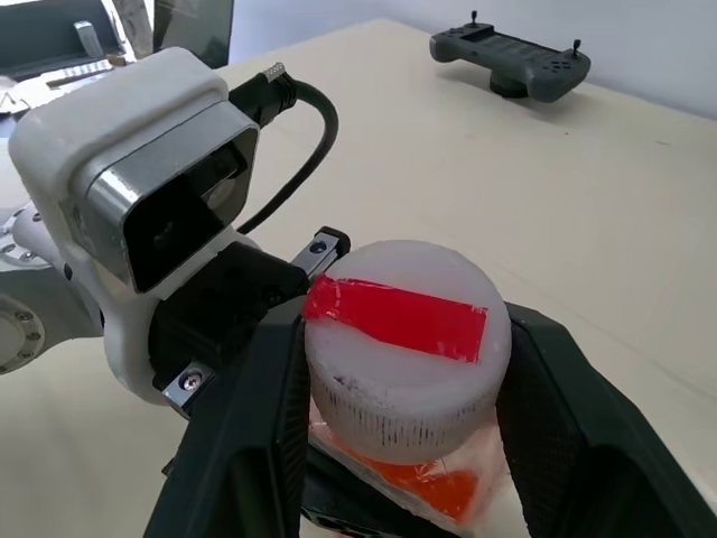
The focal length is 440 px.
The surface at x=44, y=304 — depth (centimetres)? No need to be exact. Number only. 18
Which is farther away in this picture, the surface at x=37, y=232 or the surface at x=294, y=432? surface at x=37, y=232
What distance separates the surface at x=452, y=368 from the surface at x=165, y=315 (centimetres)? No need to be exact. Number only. 10
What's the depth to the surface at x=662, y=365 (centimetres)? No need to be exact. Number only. 28
